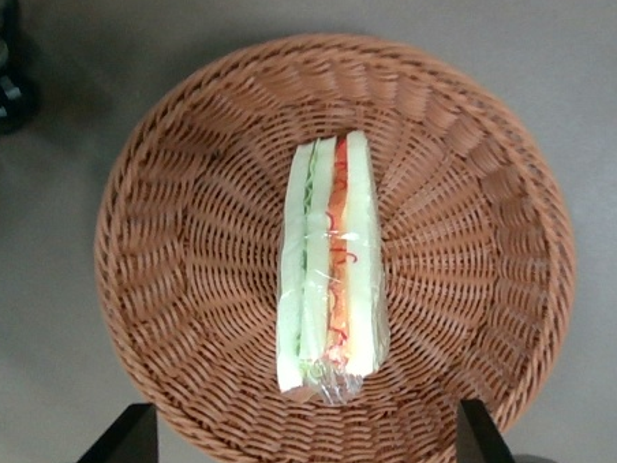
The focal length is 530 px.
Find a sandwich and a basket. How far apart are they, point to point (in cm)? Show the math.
Sandwich: at (333, 268), depth ≈ 27.5 cm
Basket: at (486, 276), depth ≈ 36.3 cm
Offset in the image plane ≈ 9.8 cm
Depth offset = 36.3 - 27.5 = 8.8 cm
Straight-line distance = √(offset in the image plane² + depth offset²) = √(9.8² + 8.8²) = 13.2 cm
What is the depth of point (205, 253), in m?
0.362
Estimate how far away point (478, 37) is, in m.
0.344
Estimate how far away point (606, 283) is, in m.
0.370
